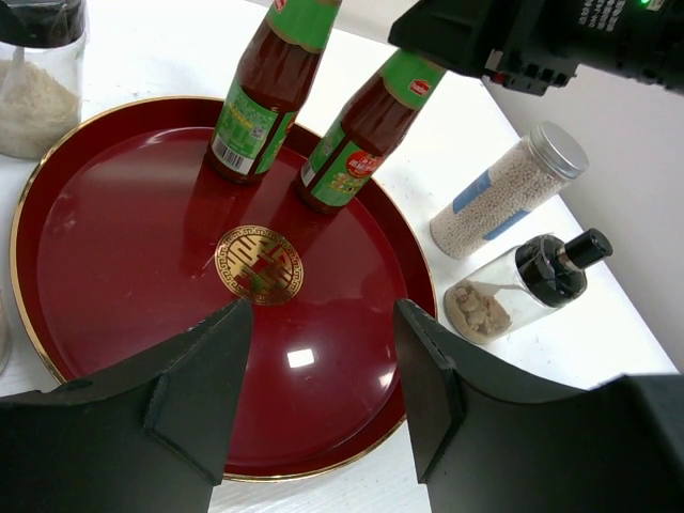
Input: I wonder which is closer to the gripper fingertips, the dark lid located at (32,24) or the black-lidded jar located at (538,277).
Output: the dark lid
